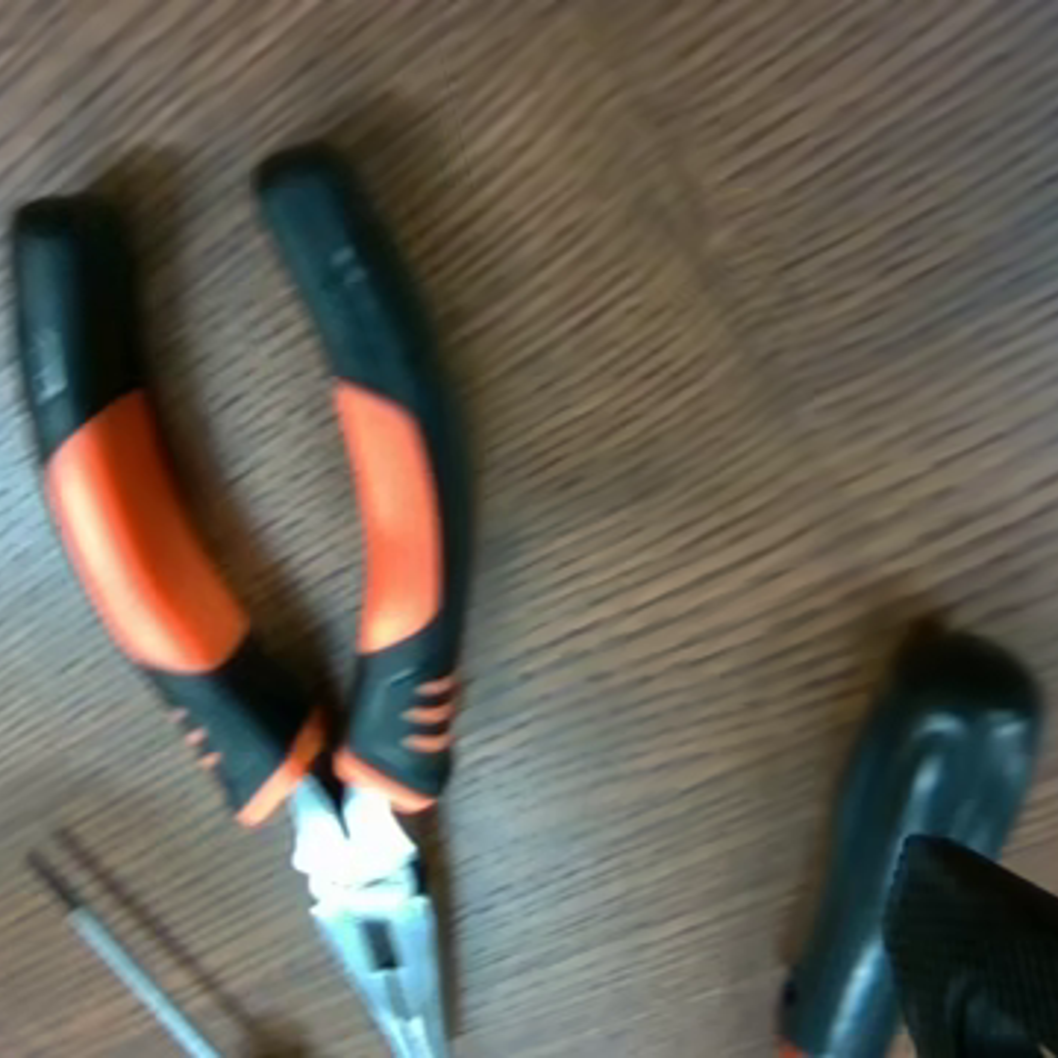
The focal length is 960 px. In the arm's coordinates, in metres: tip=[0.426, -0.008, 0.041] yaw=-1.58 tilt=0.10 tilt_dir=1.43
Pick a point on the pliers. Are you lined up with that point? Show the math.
Pliers: pixel (362, 777)
Where the gripper would land: (458, 669)
Error right in the picture: about -0.013 m
Error up in the picture: about -0.018 m
Picture right, in the arm's axes = (cos(yaw), sin(yaw)) = (cos(-1.58), sin(-1.58)) = (-0.009, -1.000)
Picture up, in the arm's axes = (-sin(yaw), cos(yaw)) = (1.000, -0.009)
Move = error right * picture right + error up * picture up = -0.013 * (-0.009, -1.000) + (-0.018) * (1.000, -0.009) = (-0.018, 0.013) m
New position = tip + move = (0.426, -0.008) + (-0.018, 0.013) = (0.408, 0.005) m
Length of the move = sqrt((-0.018)^2 + 0.013^2) = 0.022 m
Lined up (within 0.02 m)? 0.022 >= 0.02, so no
